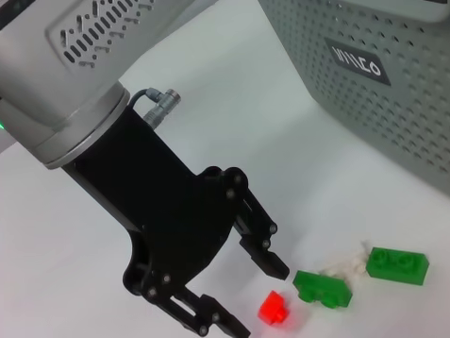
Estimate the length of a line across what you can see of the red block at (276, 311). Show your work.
Physical size ≈ 1.5 cm
Edges: (263, 302), (285, 317)
Size in the image = √((285 - 263)² + (317 - 302)²) = 27 px
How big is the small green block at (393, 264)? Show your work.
Physical size ≈ 3.2 cm
Edges: (368, 260), (426, 270)
Size in the image = √((426 - 368)² + (270 - 260)²) = 59 px
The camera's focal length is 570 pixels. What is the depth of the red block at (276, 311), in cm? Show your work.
Depth = focal length · physical size / size in the image = 570 · 1.5 / 27 = 31.7 cm
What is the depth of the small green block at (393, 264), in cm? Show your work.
Depth = focal length · physical size / size in the image = 570 · 3.2 / 59 = 30.9 cm
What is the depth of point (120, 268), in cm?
46.0
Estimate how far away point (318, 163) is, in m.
0.437
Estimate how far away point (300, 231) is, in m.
0.395
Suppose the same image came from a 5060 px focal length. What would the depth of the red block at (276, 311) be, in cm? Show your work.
Depth = focal length · physical size / size in the image = 5060 · 1.5 / 27 = 281.1 cm
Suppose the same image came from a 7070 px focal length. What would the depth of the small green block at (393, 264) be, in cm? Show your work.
Depth = focal length · physical size / size in the image = 7070 · 3.2 / 59 = 383.5 cm
